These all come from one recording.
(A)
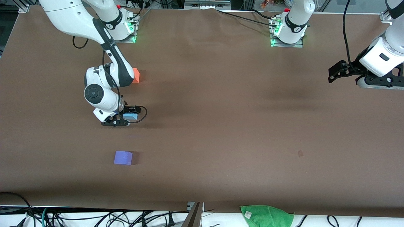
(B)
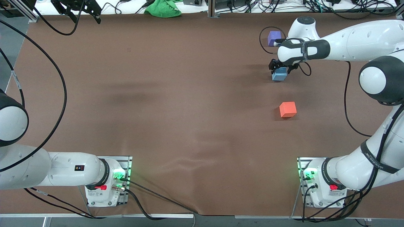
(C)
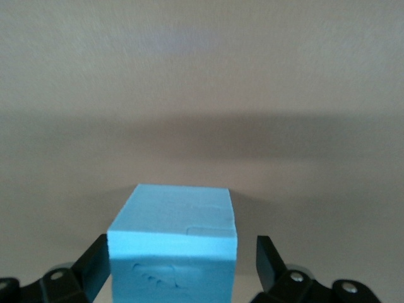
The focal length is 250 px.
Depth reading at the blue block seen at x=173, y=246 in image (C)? About 111mm
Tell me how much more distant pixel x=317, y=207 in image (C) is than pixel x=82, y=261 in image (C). About 49mm
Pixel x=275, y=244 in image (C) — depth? About 174mm
